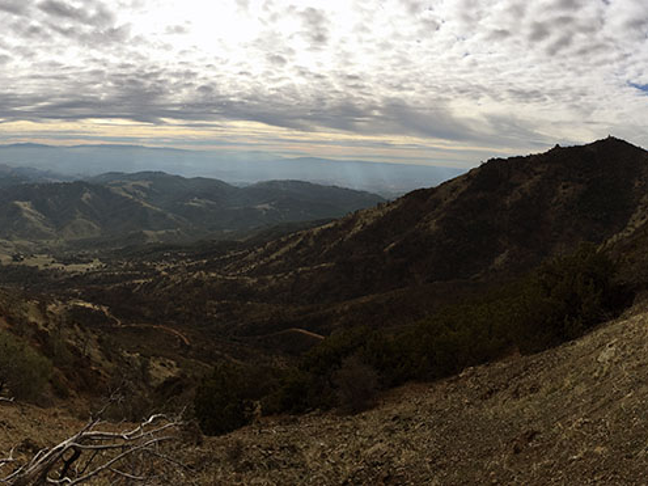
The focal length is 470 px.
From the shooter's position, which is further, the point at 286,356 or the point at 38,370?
the point at 286,356

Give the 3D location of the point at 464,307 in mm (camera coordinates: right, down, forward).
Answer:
(10150, 4715, 35264)

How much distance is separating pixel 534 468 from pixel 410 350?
1202cm

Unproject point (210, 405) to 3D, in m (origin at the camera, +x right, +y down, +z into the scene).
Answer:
(-4.87, 6.88, 19.68)

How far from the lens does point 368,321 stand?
68.9m

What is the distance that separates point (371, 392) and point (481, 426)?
20.6 feet

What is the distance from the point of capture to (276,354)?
6519cm

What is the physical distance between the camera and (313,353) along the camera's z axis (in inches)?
906

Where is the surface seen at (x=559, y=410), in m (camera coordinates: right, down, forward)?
(5.48, 3.93, 11.42)

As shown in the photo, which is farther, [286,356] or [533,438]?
[286,356]

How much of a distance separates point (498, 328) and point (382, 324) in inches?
1771

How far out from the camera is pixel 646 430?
8.62 m

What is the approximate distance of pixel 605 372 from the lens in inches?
475

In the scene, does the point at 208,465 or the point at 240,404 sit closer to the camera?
the point at 208,465

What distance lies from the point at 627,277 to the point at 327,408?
12.7 metres

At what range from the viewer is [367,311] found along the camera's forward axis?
241 ft

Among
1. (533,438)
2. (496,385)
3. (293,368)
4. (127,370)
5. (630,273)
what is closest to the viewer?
(533,438)

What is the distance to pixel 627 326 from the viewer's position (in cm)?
1428

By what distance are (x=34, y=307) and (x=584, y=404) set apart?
59148mm

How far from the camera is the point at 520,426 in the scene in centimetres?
1158

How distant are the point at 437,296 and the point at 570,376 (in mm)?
57230

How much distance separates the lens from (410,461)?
1182cm

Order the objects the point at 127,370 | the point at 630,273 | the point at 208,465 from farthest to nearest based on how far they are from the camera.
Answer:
the point at 127,370 → the point at 630,273 → the point at 208,465
